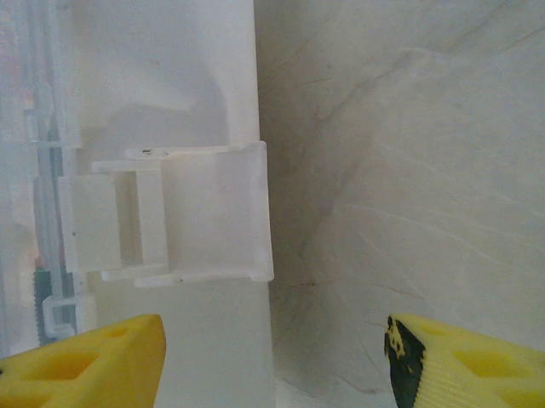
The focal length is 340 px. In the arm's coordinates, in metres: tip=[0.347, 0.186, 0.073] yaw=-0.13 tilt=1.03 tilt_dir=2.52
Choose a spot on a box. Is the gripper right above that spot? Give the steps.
Box: at (153, 85)
Where the gripper would land: (403, 292)
Gap right in the image ≈ -0.049 m
Gap up in the image ≈ 0.077 m
Image right, in the arm's axes = (cos(yaw), sin(yaw)) = (cos(-0.13), sin(-0.13)) = (0.992, -0.130)
Image up, in the arm's axes = (-sin(yaw), cos(yaw)) = (0.130, 0.992)
Move = gap right × image right + gap up × image up = -0.049 × (0.992, -0.130) + 0.077 × (0.130, 0.992) = (-0.039, 0.083) m
New position = tip + move = (0.347, 0.186) + (-0.039, 0.083) = (0.308, 0.269) m
Distance to move = √((-0.039)² + 0.083²) = 0.092 m
Lined up (within 0.02 m)? 0.092 ≥ 0.02, so no
